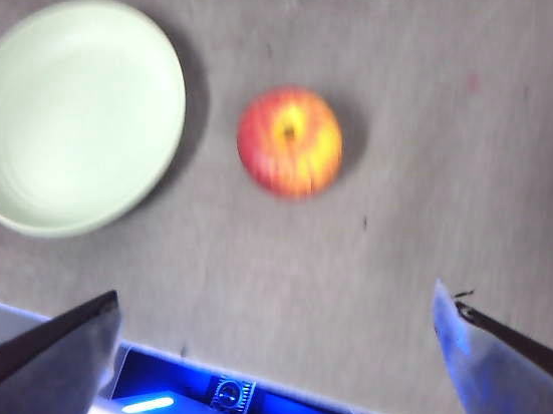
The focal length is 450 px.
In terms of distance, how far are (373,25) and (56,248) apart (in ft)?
1.022

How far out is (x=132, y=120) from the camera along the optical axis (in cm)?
38.2

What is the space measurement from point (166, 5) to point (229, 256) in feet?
0.764

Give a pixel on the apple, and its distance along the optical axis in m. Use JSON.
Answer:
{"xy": [291, 141], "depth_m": 0.289}

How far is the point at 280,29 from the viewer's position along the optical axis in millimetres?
378

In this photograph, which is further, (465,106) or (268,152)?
(465,106)

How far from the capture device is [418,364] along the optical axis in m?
0.302

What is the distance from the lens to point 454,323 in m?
0.113

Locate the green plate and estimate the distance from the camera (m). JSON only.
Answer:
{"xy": [74, 113], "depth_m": 0.394}

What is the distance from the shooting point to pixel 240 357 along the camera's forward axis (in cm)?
32.5

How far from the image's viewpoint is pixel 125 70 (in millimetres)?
394

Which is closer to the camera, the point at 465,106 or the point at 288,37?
the point at 465,106

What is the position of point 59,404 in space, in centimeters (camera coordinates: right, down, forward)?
(-4.5, 4.1, 9.3)

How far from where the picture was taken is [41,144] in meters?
0.391

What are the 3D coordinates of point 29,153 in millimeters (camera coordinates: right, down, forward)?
(-209, -45, 390)

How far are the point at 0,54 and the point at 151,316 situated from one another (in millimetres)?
265

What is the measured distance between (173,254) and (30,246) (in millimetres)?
125

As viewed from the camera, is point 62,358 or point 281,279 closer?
point 62,358

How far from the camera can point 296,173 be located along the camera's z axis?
0.285 m
